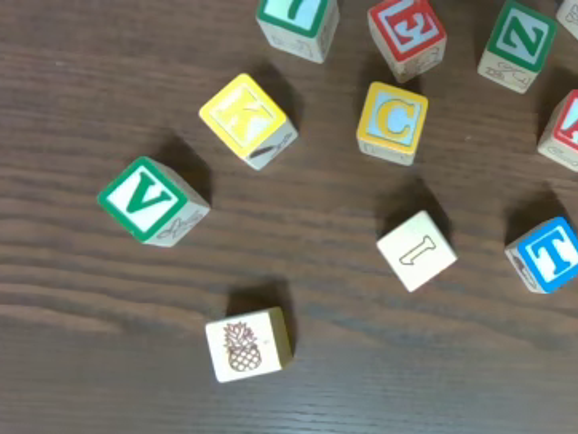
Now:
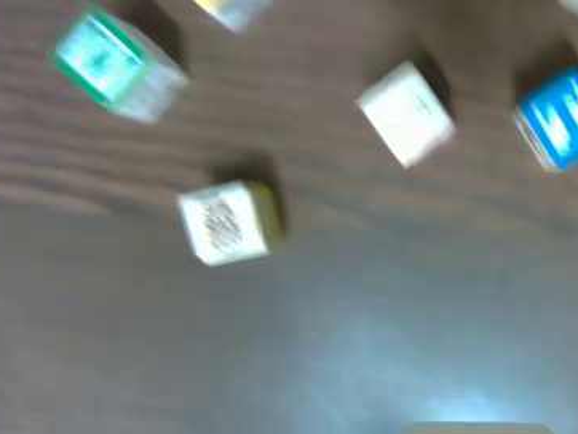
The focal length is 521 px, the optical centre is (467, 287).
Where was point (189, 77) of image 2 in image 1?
[211, 207]
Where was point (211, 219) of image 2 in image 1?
[231, 340]
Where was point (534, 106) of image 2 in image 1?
[525, 242]
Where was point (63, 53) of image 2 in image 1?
[111, 197]
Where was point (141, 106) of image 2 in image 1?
[168, 236]
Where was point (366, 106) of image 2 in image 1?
[382, 242]
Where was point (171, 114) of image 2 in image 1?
[192, 240]
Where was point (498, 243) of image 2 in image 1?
[491, 358]
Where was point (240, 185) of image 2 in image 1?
[262, 311]
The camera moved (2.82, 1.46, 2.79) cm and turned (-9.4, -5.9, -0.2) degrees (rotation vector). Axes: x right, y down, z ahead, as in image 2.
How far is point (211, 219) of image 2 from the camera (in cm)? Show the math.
Match in image 1: (231, 340)
Lens distortion: small
Without the rotation = (231, 340) rotated by (9.4, 5.9, 0.2) degrees = (294, 253)
Shift in x = 294 − 211 = 83 px
Pixels from centre = 294 − 467 = -173 px
Depth = (focal length × move right − pixels from centre × move ahead) / shift = (521 × 2.82 − (-173) × 2.79) / 83 = (1469.22 − (-482.67)) / 83 = 1951.89 / 83 = 23.5 cm
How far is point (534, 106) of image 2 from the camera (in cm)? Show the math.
Match in image 1: (525, 242)
Lens distortion: small
Without the rotation = (525, 242) rotated by (9.4, 5.9, 0.2) degrees = (583, 153)
Shift in x = 583 − 534 = 49 px
Pixels from centre = 583 − 467 = 116 px
Depth = (focal length × move right − pixels from centre × move ahead) / shift = (521 × 2.82 − 116 × 2.79) / 49 = (1469.22 − 323.64) / 49 = 1145.58 / 49 = 23.4 cm
